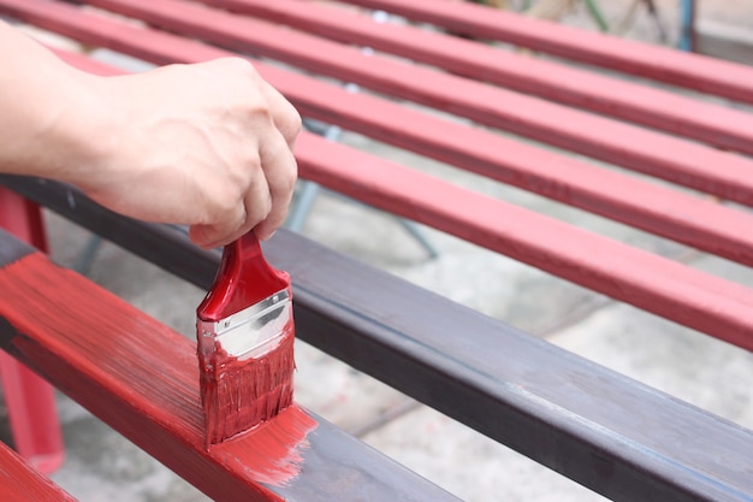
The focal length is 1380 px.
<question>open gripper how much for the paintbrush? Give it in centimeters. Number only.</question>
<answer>5.0</answer>
